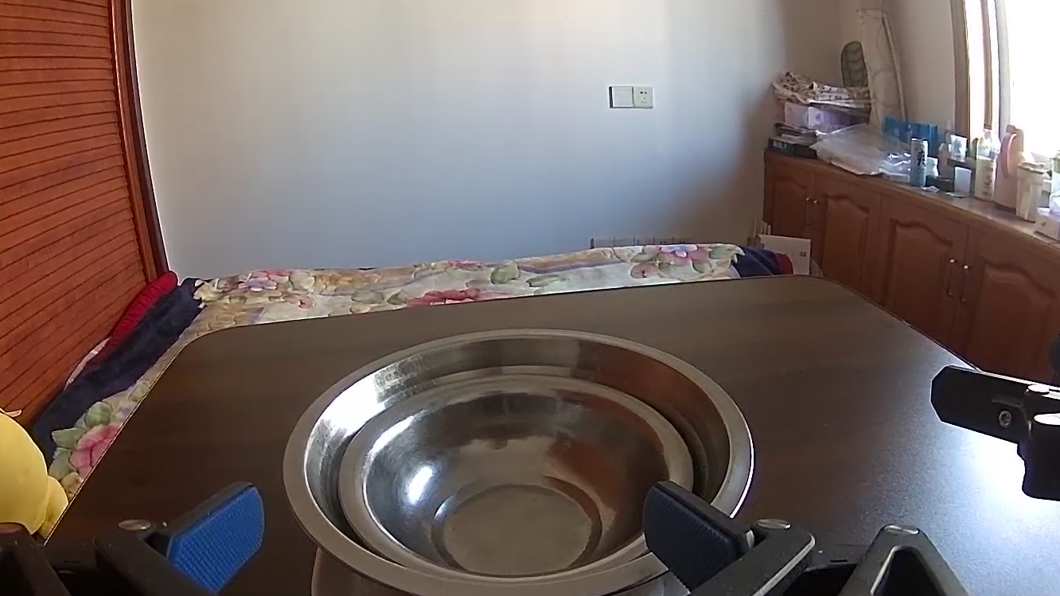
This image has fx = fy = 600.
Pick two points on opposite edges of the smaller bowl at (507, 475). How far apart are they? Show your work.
Real span ≈ 13.7 cm
Edges: (339, 475), (693, 475)
Apparent span = 693 − 339 = 354 px
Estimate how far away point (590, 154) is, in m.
2.13
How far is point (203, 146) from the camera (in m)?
2.08
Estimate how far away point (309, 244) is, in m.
2.26
